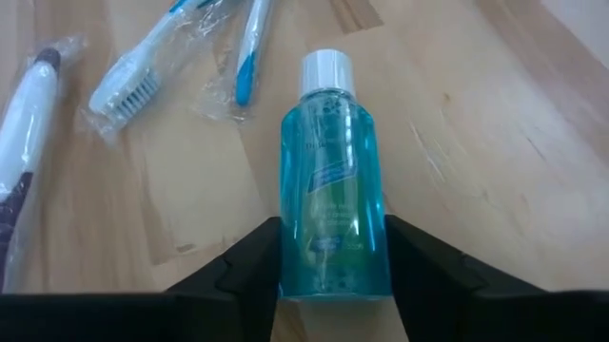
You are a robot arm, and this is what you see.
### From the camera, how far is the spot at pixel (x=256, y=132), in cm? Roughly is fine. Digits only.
13

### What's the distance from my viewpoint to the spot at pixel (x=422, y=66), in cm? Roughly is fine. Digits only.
15

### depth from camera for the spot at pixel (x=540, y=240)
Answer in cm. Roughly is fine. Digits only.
11

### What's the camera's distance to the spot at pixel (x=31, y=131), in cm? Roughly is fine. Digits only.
12

